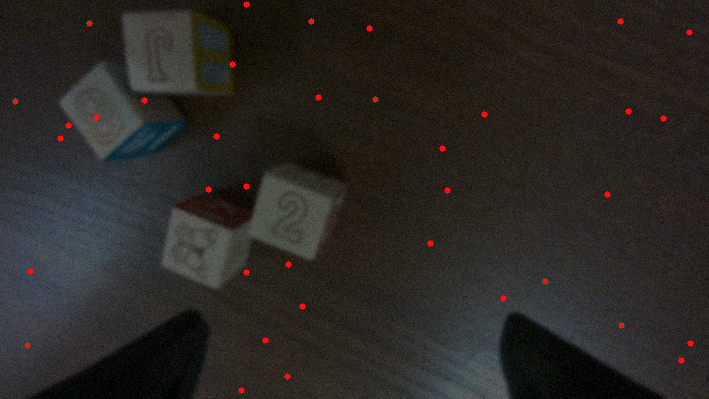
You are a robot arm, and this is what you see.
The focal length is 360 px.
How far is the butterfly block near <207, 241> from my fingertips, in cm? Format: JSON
{"answer_cm": 8.9}
